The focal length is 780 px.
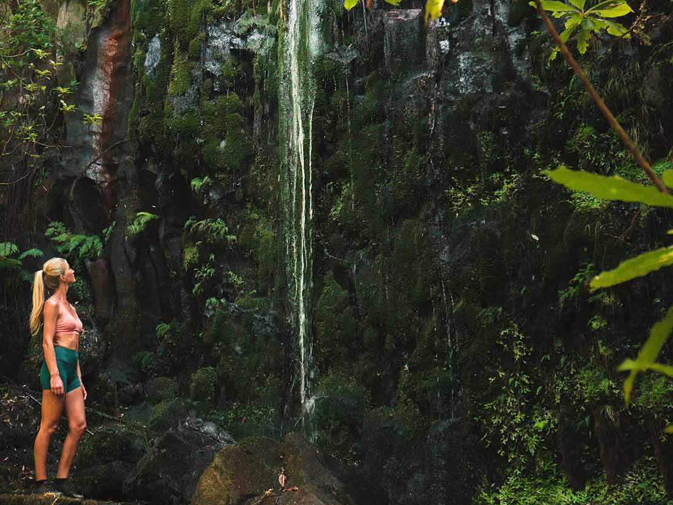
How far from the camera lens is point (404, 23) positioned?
25.9 ft

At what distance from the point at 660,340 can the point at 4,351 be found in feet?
33.5

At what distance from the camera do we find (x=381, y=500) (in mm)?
5309

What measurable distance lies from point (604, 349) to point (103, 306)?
6323 mm

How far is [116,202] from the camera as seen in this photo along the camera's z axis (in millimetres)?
10619

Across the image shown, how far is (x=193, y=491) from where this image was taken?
18.6 ft

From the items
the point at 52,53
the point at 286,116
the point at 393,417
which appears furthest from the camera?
the point at 52,53

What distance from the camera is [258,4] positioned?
8966 millimetres

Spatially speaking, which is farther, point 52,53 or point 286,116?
point 52,53

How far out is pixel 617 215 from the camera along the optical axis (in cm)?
661

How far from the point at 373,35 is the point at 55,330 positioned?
4.40 metres

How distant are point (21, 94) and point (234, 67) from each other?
3.33 meters

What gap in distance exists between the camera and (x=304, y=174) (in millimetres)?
8311

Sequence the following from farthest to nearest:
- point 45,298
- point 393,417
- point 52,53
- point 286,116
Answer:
point 52,53 → point 286,116 → point 393,417 → point 45,298

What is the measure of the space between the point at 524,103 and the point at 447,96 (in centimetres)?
71

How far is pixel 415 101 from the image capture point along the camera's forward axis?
25.3 feet

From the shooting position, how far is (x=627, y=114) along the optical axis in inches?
260

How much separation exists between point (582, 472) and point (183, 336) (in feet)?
15.8

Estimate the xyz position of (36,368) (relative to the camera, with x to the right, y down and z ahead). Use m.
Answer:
(-3.88, 1.50, 9.84)

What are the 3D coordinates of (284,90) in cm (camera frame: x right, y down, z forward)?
(-57, -178, 858)

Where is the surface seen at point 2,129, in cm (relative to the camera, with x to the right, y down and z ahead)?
(-381, -140, 864)

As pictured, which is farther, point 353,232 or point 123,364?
point 123,364

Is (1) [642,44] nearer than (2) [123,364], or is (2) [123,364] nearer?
(1) [642,44]
